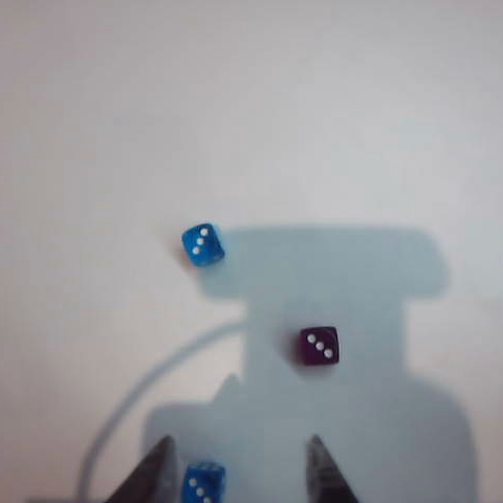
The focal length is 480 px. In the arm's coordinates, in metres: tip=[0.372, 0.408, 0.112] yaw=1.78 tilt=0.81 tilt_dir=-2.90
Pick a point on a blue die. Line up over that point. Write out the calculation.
Blue die: at (202, 483)
Going straight down, the gripper lands at: (267, 412)
Gap right in the image ≈ -0.018 m
Gap up in the image ≈ -0.020 m
Image right, in the arm's axes = (cos(yaw), sin(yaw)) = (cos(1.78), sin(1.78)) = (-0.208, 0.978)
Image up, in the arm's axes = (-sin(yaw), cos(yaw)) = (-0.978, -0.208)
Move = gap right · image right + gap up · image up = -0.018 · (-0.208, 0.978) + (-0.020) · (-0.978, -0.208) = (0.023, -0.013) m
Goal = tip + move = (0.372, 0.408) + (0.023, -0.013) = (0.395, 0.395) m
Length of the move = √(0.023² + (-0.013)²) = 0.026 m
Lined up already (within 0.02 m)? 0.026 ≥ 0.02, so no
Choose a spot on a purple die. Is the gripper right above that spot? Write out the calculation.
Purple die: at (320, 347)
Going straight down, the gripper lands at: (267, 412)
Gap right in the image ≈ 0.017 m
Gap up in the image ≈ 0.021 m
Image right, in the arm's axes = (cos(yaw), sin(yaw)) = (cos(1.78), sin(1.78)) = (-0.208, 0.978)
Image up, in the arm's axes = (-sin(yaw), cos(yaw)) = (-0.978, -0.208)
Move = gap right · image right + gap up · image up = 0.017 · (-0.208, 0.978) + 0.021 · (-0.978, -0.208) = (-0.024, 0.012) m
Goal = tip + move = (0.372, 0.408) + (-0.024, 0.012) = (0.348, 0.420) m
Length of the move = √((-0.024)² + 0.012²) = 0.027 m
Lined up (within 0.02 m)? 0.027 ≥ 0.02, so no
